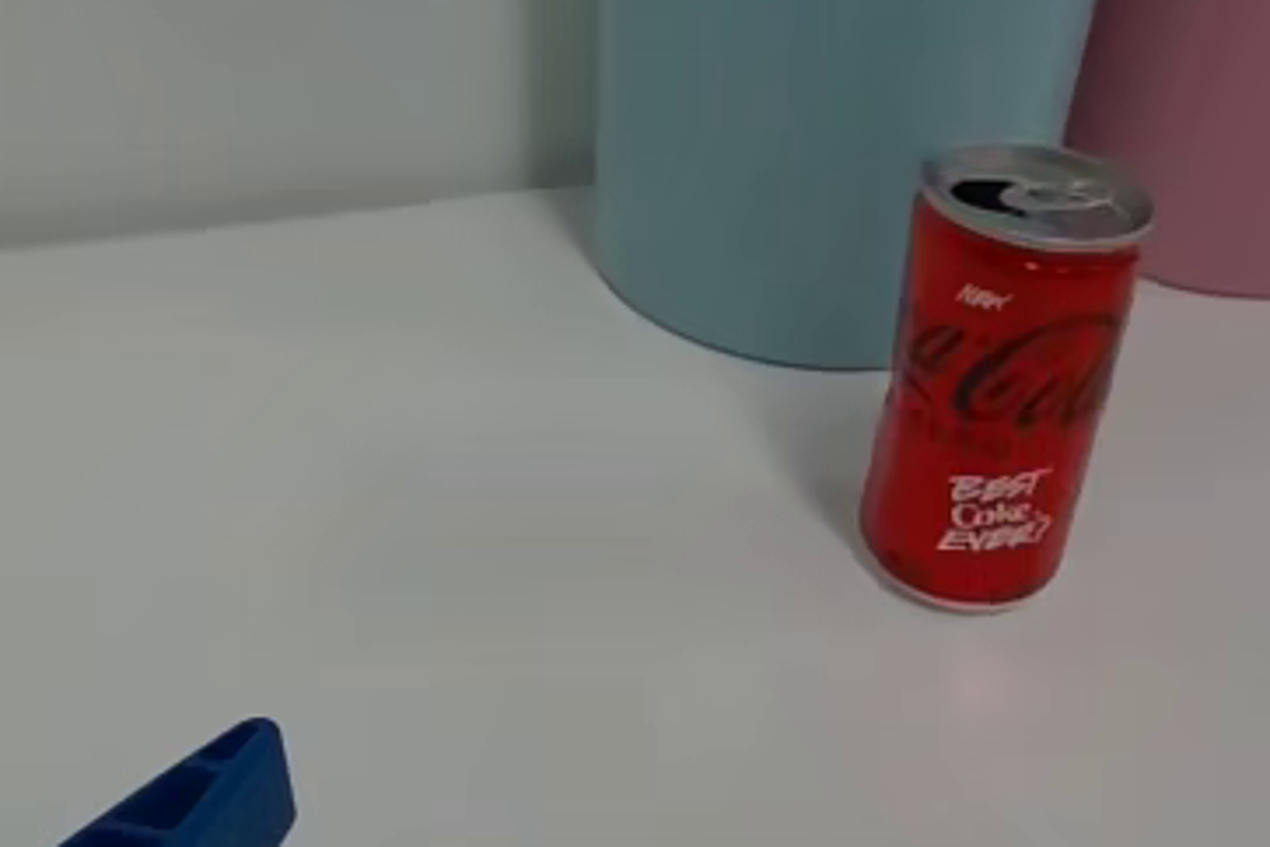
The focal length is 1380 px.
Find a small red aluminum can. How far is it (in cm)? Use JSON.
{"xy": [1016, 295], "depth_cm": 28.6}
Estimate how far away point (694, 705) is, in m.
0.296
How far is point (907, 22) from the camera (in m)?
0.367
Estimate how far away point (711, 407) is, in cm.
40.2
